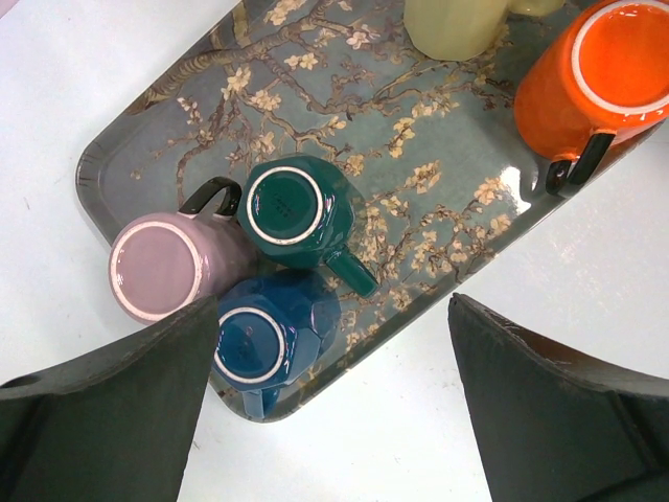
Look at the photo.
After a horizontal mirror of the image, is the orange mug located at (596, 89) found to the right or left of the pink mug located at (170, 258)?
Left
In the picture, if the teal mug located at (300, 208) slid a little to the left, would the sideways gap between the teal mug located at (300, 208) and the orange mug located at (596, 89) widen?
Yes
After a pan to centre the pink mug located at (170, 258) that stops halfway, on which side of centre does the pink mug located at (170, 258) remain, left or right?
Left
